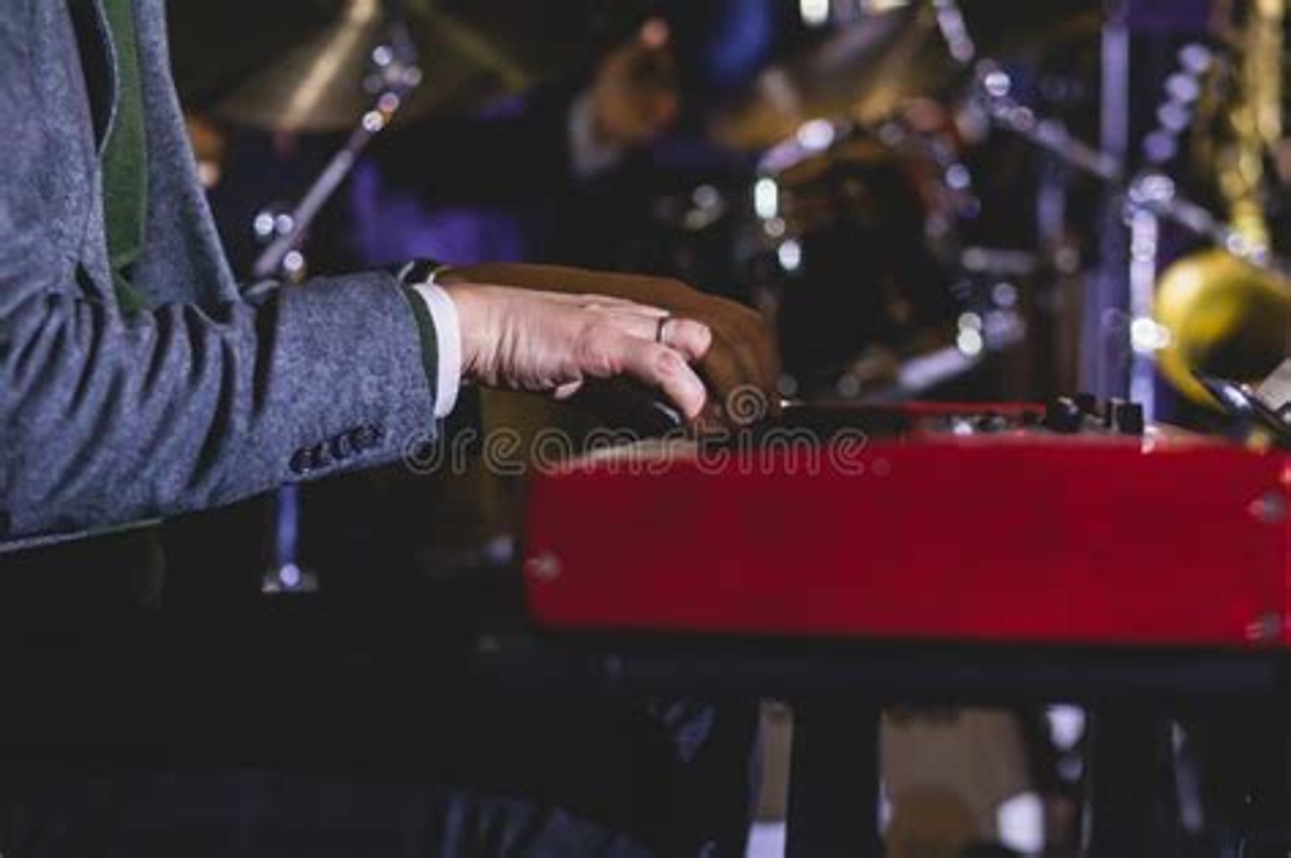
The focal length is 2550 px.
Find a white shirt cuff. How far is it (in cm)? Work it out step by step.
Position in the image: (445, 344)
Opposite edges: (434, 276), (450, 412)
Apparent size = √((450 - 434)² + (412 - 276)²) = 137 px
True size ≈ 7.5 cm
Depth = focal length · true size / apparent size = 2550 · 7.5 / 137 = 139.6 cm
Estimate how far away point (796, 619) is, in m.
1.23
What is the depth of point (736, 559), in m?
1.23
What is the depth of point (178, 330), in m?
1.31
